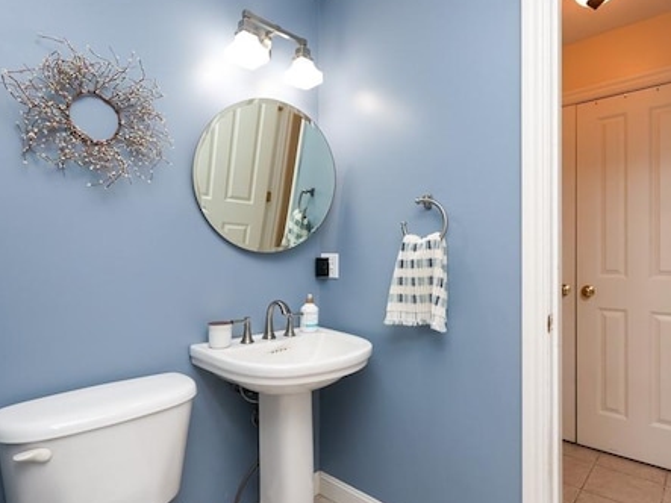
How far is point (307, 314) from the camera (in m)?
1.698
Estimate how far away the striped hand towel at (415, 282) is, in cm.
140.9
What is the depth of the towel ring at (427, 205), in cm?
144.1
